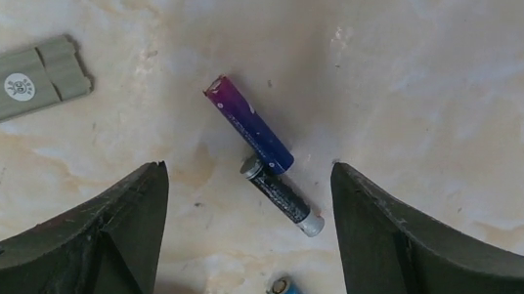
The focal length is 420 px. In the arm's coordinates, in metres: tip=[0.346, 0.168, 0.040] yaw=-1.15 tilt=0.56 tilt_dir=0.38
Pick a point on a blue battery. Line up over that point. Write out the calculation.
Blue battery: pixel (224, 94)
Where the gripper would land: (245, 145)
Gap right in the picture ≈ -0.008 m
Gap up in the picture ≈ 0.023 m
Picture right, in the arm's axes = (cos(yaw), sin(yaw)) = (cos(-1.15), sin(-1.15)) = (0.408, -0.913)
Picture up, in the arm's axes = (-sin(yaw), cos(yaw)) = (0.913, 0.408)
Move = gap right * picture right + gap up * picture up = -0.008 * (0.408, -0.913) + 0.023 * (0.913, 0.408) = (0.018, 0.017) m
Goal = tip + move = (0.346, 0.168) + (0.018, 0.017) = (0.364, 0.185) m
Length of the move = sqrt(0.018^2 + 0.017^2) = 0.025 m
Lined up already (within 0.02 m)? 0.025 >= 0.02, so no
